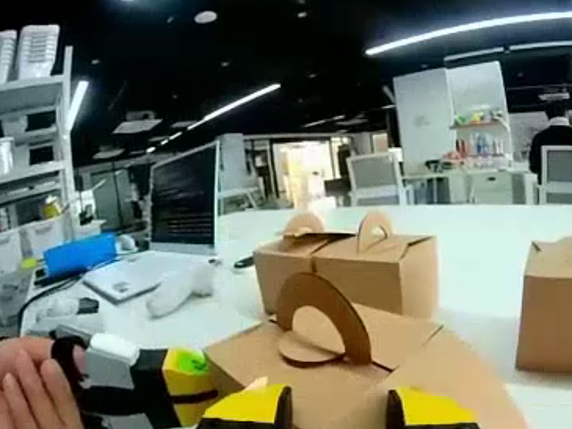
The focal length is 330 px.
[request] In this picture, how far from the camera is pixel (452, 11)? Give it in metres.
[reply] approximately 2.809 metres
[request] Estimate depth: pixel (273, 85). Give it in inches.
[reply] approximately 188.2 inches
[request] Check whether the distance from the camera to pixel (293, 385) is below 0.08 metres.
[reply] no
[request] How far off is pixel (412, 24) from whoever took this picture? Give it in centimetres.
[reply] approximately 320.6 centimetres
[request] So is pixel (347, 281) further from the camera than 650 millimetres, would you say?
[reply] no
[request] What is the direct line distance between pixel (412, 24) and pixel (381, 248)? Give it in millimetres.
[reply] approximately 3919 millimetres
